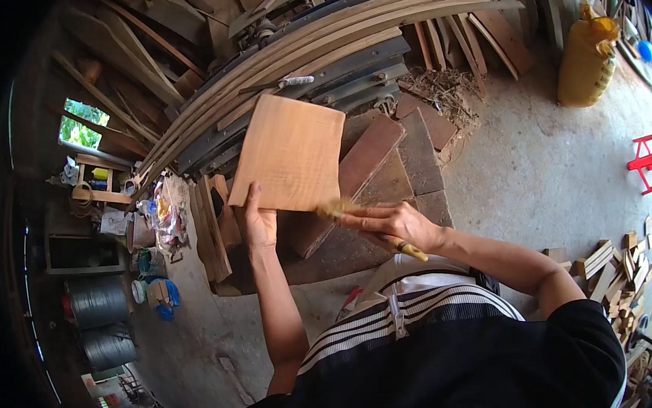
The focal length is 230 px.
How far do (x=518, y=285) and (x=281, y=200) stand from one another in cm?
42.4

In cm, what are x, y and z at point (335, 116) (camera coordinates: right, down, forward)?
(1.6, -16.2, 41.4)

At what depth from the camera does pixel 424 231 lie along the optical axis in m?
0.332

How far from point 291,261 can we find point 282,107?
1.192 feet

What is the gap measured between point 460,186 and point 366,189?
0.919 m

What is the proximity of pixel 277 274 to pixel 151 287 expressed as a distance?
253.7cm

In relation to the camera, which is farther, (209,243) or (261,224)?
(209,243)

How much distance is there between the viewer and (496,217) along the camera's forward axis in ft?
3.461

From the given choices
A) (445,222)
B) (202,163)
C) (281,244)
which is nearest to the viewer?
(445,222)

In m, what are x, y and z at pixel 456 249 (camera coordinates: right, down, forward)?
(0.197, 0.069, 0.310)

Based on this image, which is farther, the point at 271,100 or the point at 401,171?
the point at 401,171

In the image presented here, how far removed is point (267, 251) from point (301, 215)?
0.158m

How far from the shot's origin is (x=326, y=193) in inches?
17.71

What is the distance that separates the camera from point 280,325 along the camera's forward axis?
340 mm

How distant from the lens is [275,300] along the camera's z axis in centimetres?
36.2

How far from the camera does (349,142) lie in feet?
1.746

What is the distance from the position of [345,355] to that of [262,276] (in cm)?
22.7

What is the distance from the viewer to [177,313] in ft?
6.724

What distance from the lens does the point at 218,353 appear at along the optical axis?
179.9 centimetres

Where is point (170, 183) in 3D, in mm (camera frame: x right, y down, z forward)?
(-1806, -237, 2250)

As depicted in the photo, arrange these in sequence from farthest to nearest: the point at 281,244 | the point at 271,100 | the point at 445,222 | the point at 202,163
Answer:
the point at 202,163, the point at 281,244, the point at 445,222, the point at 271,100

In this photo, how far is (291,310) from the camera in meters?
0.373
